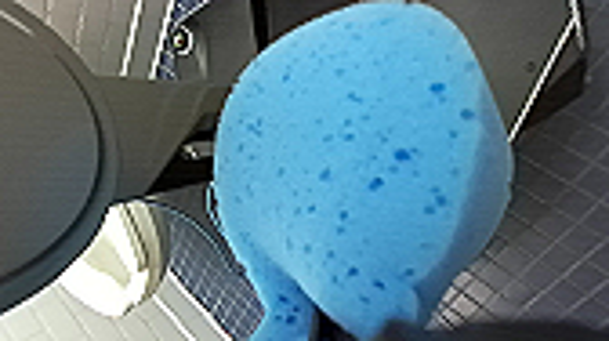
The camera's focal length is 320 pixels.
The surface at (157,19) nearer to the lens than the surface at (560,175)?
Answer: No.
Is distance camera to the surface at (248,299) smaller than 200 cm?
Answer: Yes.
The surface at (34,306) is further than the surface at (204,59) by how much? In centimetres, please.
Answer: ~45.1 cm.
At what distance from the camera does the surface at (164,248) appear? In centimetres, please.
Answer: ~67.3 cm.
